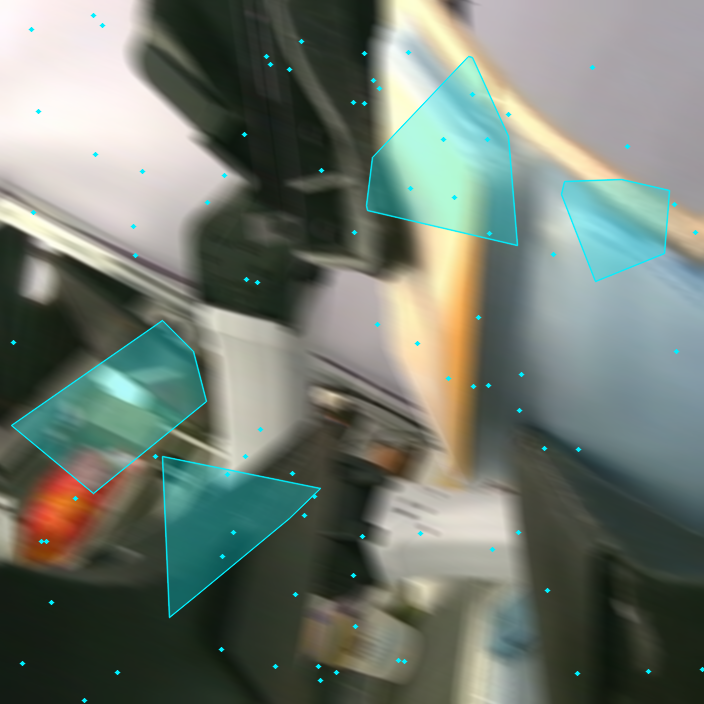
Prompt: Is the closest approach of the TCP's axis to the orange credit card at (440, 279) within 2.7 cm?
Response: No.

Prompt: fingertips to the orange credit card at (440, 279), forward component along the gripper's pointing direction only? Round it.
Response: 1 cm.

